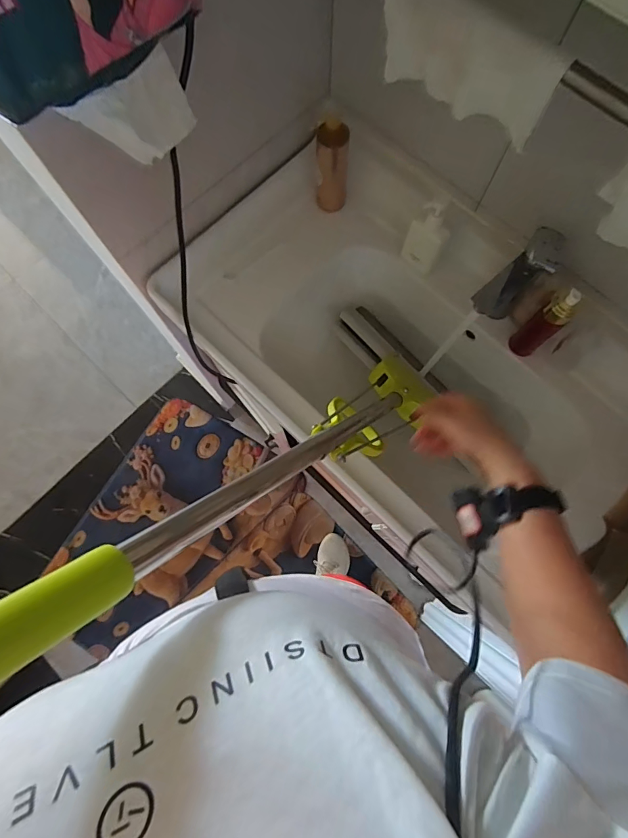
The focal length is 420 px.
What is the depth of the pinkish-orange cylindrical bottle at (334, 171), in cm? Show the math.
Edges: (332, 118), (332, 213)
True size: about 16.1 cm
Size in the image = 213 - 118 = 95 px
Distance from the camera = focal length * true size / size in the image = 420 * 16.1 / 95 = 71.2 cm
